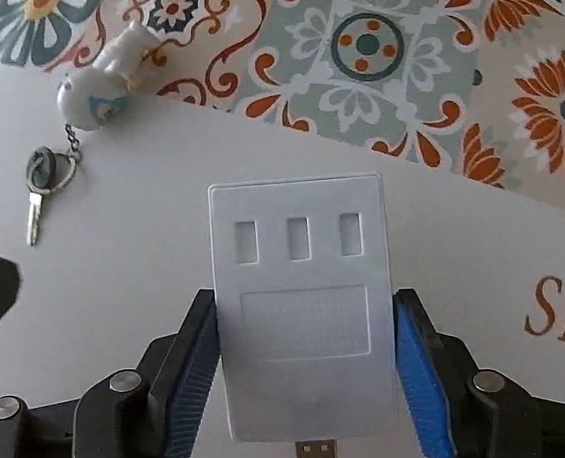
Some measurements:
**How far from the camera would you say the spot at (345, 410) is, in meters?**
The spot at (345, 410) sits about 0.108 m away.

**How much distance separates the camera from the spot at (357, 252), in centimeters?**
Maybe 11.0 cm.

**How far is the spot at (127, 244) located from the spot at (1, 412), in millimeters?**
About 106 mm, straight-line.

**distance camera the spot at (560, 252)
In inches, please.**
Maybe 5.6 in.

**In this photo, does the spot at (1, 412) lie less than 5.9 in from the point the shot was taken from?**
yes

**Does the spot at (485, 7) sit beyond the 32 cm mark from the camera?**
no

